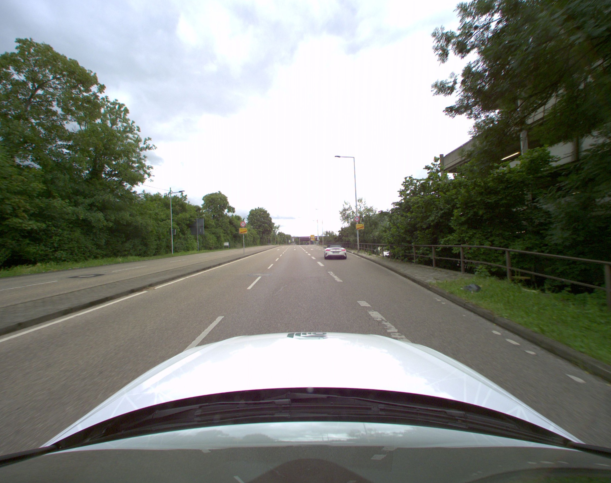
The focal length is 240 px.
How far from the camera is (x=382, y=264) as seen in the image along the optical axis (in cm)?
1473

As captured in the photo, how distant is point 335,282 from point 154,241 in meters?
24.4

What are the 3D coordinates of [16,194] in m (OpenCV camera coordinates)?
(-15.77, -2.51, 13.07)

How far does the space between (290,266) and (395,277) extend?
6729 mm

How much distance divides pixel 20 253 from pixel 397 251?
71.4 ft

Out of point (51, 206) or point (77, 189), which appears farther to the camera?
point (77, 189)

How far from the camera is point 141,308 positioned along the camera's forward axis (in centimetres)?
572

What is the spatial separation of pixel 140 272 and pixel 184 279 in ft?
13.8

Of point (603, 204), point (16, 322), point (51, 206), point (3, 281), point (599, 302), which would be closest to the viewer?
point (16, 322)

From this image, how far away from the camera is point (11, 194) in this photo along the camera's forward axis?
11618 millimetres

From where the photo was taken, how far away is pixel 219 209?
173 ft

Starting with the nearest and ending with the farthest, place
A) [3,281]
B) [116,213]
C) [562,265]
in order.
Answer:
[562,265], [3,281], [116,213]

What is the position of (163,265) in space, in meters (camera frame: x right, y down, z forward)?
(-9.55, 1.60, 16.21)

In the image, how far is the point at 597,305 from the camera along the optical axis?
4650 mm

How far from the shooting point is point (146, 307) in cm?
572

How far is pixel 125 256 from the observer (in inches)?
848

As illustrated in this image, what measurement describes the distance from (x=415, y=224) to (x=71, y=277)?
17.2 meters

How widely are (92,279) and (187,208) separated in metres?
30.5

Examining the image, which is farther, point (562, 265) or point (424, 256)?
point (424, 256)

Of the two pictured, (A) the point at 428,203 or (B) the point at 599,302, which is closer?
(B) the point at 599,302

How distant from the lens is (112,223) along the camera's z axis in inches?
746

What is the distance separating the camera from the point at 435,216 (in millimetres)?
11486

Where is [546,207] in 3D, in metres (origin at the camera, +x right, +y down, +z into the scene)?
(6.82, -0.94, 6.87)
